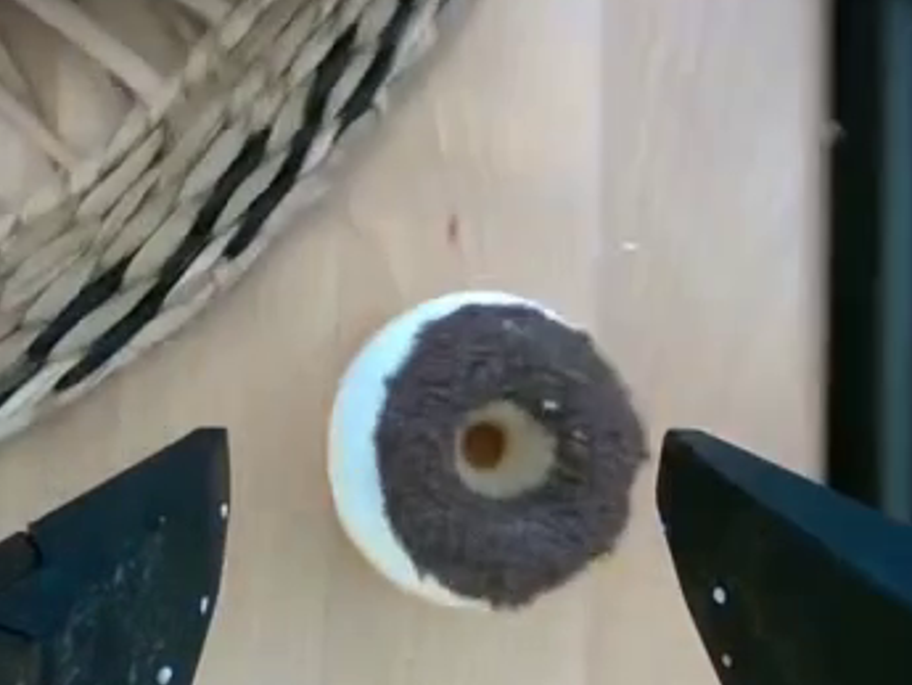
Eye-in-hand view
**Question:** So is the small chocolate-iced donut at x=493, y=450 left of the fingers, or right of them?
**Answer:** right

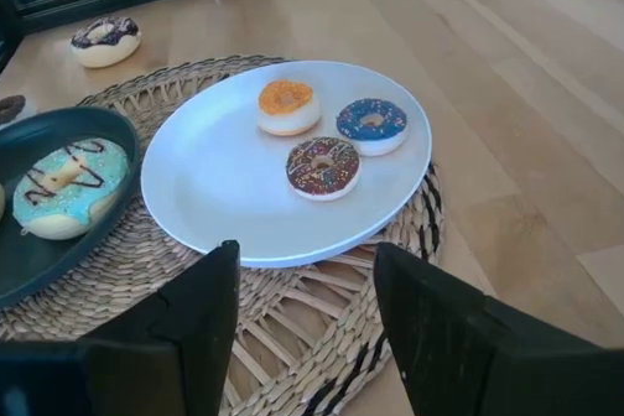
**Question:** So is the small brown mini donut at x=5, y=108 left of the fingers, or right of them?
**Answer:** left

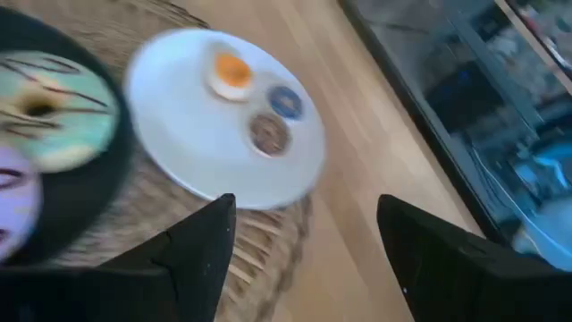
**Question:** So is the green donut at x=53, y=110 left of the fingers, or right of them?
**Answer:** left

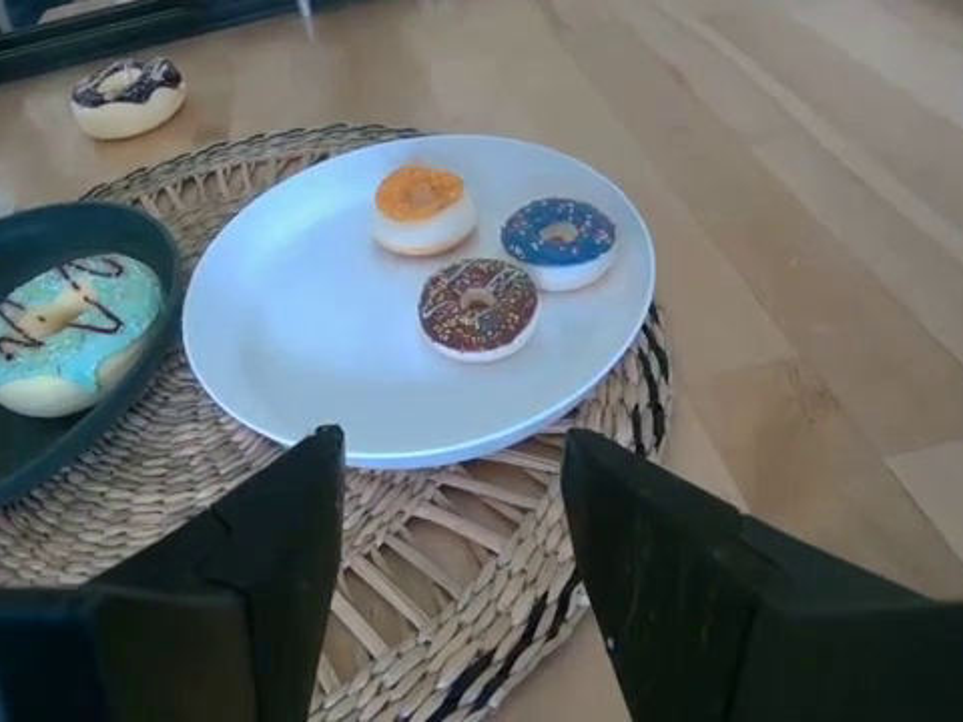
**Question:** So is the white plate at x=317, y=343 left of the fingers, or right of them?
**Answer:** left

